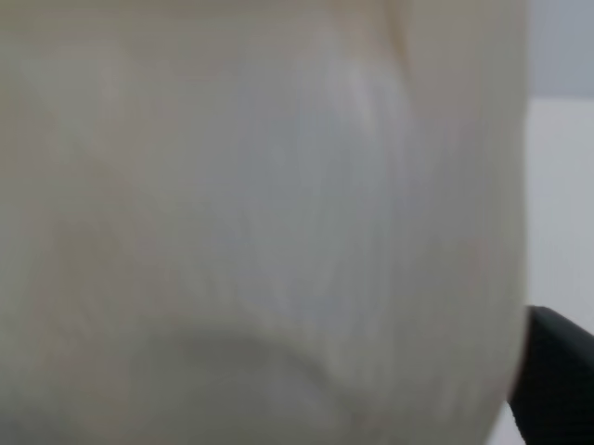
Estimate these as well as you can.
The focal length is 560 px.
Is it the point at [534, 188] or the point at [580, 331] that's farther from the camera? point at [534, 188]
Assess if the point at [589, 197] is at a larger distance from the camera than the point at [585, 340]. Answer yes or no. yes
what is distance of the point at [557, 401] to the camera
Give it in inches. 4.4
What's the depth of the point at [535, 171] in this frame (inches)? 9.4
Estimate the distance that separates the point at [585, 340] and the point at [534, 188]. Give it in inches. 5.6
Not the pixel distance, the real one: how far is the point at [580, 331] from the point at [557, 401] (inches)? 0.7
